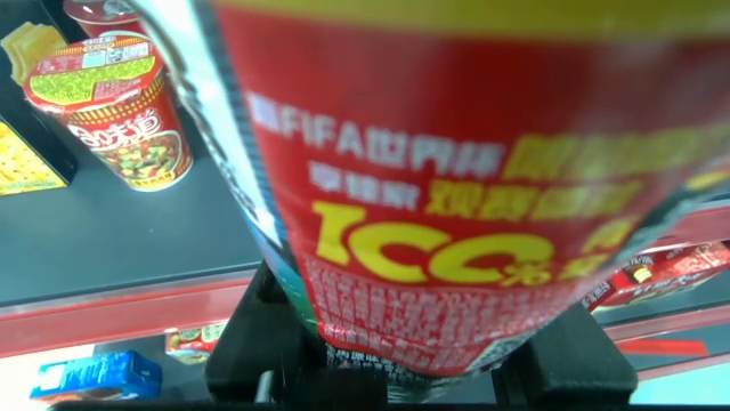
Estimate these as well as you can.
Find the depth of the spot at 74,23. 36 cm
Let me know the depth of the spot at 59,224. 32 cm
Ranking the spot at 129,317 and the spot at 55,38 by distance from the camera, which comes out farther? the spot at 55,38
